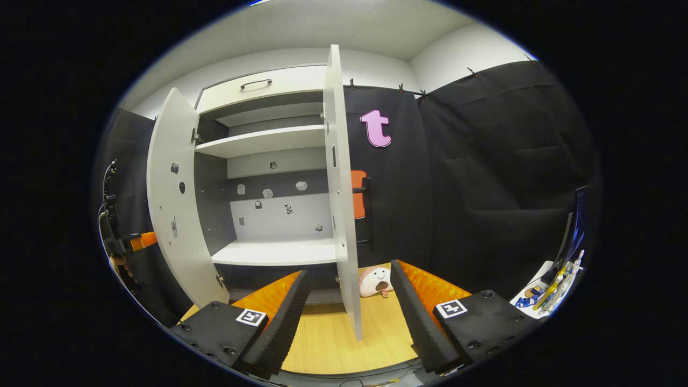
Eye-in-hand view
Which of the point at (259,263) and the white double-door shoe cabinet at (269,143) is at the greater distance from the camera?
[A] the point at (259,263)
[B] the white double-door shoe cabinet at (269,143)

[B]

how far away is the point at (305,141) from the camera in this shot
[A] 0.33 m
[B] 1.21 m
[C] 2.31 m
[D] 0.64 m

[D]

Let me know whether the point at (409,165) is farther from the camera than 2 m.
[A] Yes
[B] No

[B]

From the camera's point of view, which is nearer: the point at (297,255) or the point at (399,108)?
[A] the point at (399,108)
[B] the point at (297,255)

[B]

